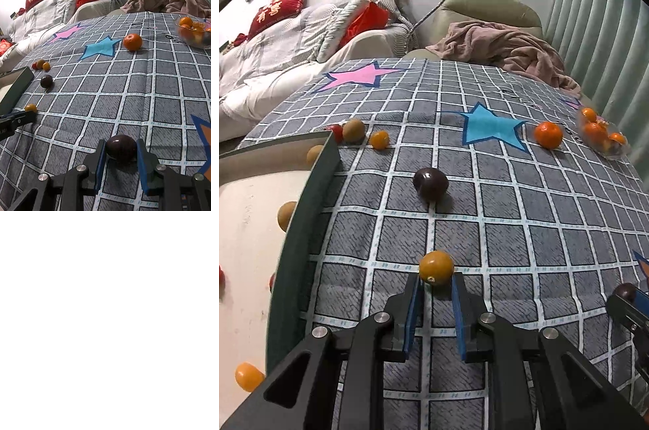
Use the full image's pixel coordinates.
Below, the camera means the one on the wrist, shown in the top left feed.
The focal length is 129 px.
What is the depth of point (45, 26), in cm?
136.2
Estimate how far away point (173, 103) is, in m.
0.153
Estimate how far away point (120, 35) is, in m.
0.307
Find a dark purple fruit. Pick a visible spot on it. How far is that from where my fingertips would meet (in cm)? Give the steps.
Where the fingertips would meet: pixel (121, 147), depth ≈ 12.9 cm
Dark purple fruit: pixel (122, 148), depth ≈ 10.6 cm
Forward = object depth - fingertip depth = 10.6 - 12.9 = -2.3 cm
Right of the fingertips ≈ 0.0 cm
Down from the fingertips ≈ -0.5 cm
Straight-line distance = sqrt(forward^2 + right^2 + down^2) = sqrt((-2.3)^2 + 0.0^2 + (-0.5)^2) = 2.4 cm
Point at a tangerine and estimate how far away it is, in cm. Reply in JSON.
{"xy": [132, 41], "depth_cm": 22.4}
